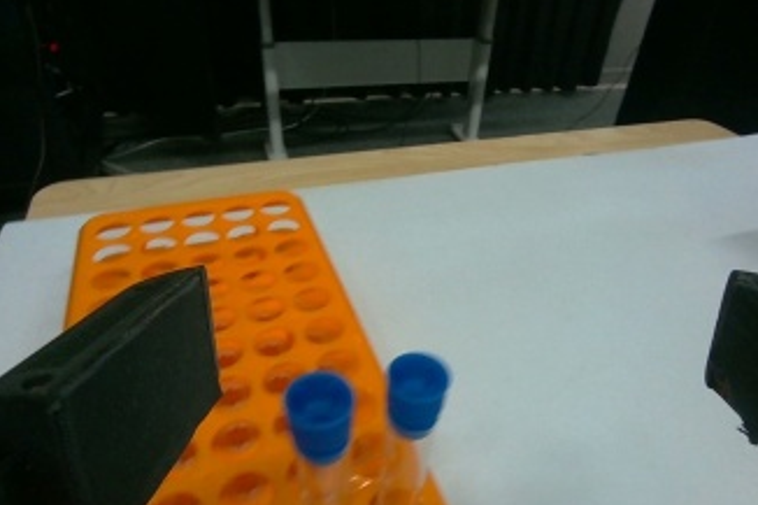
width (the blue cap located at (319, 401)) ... 1.3 centimetres
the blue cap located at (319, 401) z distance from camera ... 12.0 centimetres
